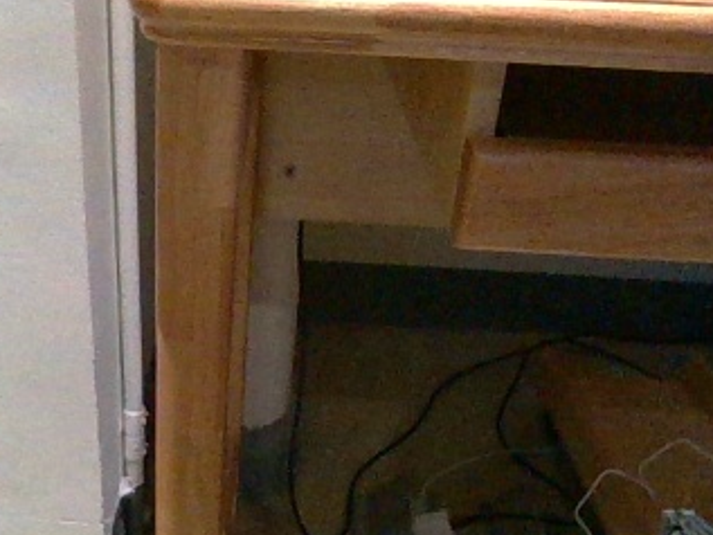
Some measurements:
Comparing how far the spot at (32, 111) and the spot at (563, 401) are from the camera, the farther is the spot at (563, 401).
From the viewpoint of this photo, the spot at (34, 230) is seventy-five centimetres away.
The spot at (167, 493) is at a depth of fifty centimetres.
